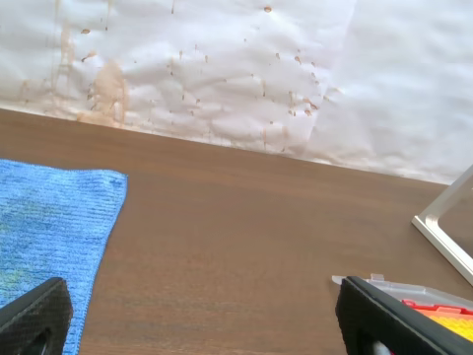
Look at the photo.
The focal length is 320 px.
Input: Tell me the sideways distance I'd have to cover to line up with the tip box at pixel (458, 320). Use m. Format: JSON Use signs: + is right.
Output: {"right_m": 0.209}
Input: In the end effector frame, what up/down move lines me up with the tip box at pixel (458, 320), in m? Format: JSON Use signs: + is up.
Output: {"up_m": -0.147}
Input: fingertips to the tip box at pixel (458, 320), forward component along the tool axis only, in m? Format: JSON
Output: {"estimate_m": 0.125}
